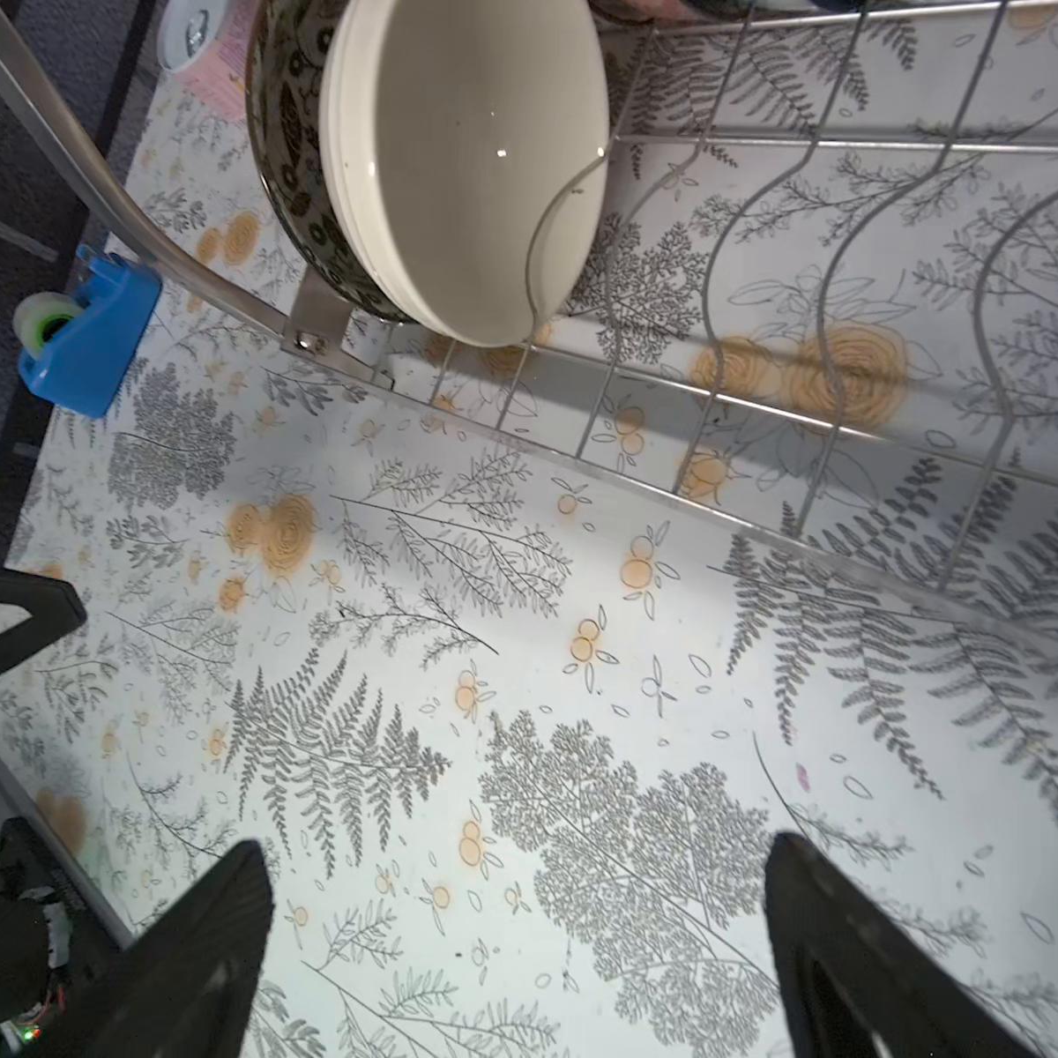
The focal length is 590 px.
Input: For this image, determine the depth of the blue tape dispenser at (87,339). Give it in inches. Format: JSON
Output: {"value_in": 17.8}
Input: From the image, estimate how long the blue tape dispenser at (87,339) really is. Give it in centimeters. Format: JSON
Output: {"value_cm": 11.5}
